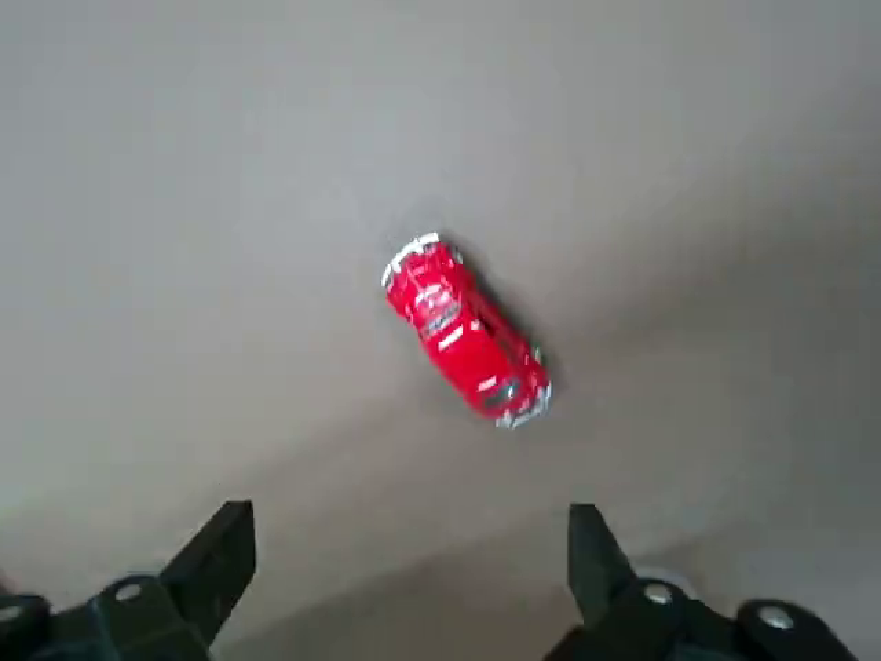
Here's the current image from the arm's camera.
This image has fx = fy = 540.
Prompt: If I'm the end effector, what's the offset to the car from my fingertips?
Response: right by 3.2 cm, then up by 1.9 cm, then forward by 14.0 cm

